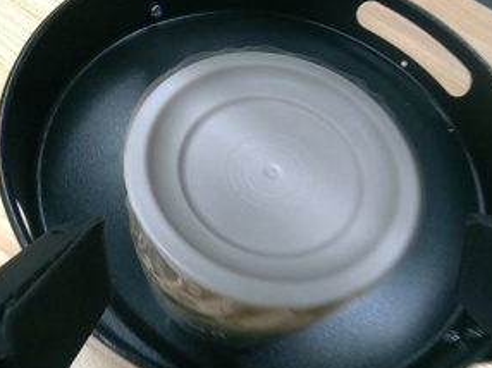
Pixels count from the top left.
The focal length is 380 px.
* **true width of the white lid @ (270,171):** 78 millimetres
